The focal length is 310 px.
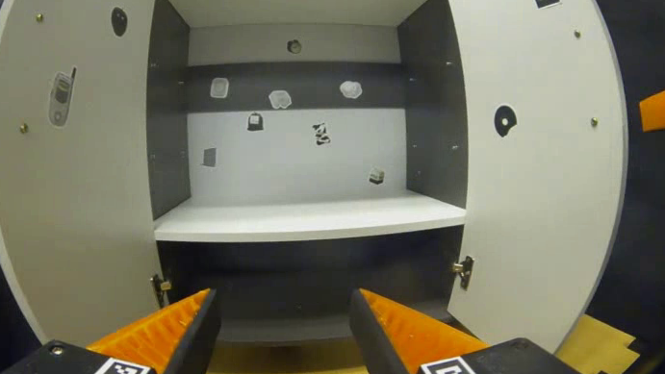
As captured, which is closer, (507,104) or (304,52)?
(507,104)

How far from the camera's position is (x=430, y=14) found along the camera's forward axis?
1.564ft

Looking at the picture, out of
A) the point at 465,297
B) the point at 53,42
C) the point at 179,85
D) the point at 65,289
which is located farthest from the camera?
the point at 179,85

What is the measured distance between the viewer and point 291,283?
587 millimetres

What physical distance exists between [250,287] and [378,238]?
29.8cm

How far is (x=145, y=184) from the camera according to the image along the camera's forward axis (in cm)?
33.6

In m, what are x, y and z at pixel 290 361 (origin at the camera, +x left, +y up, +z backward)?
(0.067, -0.397, -0.519)

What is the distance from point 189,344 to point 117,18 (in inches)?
13.88

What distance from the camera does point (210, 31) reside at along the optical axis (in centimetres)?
55.9

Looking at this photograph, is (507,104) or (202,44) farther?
(202,44)

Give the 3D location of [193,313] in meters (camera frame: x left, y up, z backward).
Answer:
(0.056, -0.064, -0.112)

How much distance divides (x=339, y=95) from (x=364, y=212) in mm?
309

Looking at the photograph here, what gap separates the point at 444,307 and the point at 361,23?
0.682m

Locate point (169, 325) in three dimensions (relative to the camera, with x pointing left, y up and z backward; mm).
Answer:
(61, -64, -98)

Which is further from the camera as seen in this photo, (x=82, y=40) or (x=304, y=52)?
(x=304, y=52)

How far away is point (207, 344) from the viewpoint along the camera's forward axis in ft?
0.346

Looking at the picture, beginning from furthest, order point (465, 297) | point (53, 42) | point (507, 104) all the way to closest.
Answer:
point (465, 297)
point (507, 104)
point (53, 42)

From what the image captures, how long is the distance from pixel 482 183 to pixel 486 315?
212mm

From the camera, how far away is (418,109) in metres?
0.609

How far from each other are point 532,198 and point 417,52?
0.427m

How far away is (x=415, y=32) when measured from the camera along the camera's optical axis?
0.555m

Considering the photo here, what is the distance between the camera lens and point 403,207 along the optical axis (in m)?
0.515

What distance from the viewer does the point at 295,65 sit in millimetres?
610
